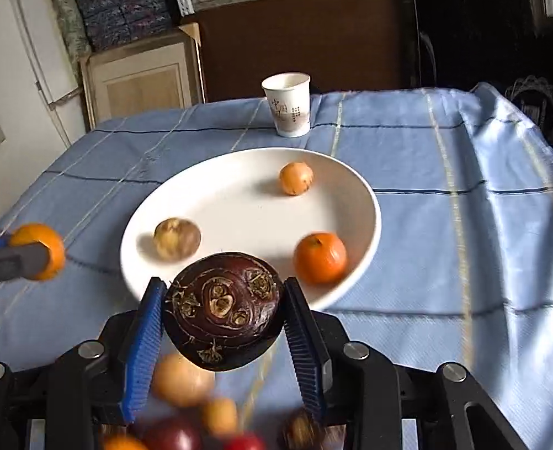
The real-world distance between the surface at column 36, row 56 and the surface at column 375, row 80 is approximately 149.0 cm.
The z-distance from the camera to the surface at column 375, row 80 is 117.7 cm.
Of the surface at column 339, row 406 and the surface at column 253, row 333, the one sitting further away is the surface at column 253, row 333.
In this photo, of the surface at column 343, row 49 and the surface at column 366, row 93, the one closer to the camera is the surface at column 366, row 93.
The estimated depth of the surface at column 36, row 56 from the camera is 112.5 cm.
The surface at column 437, row 74 sits 103.5 cm from the camera.
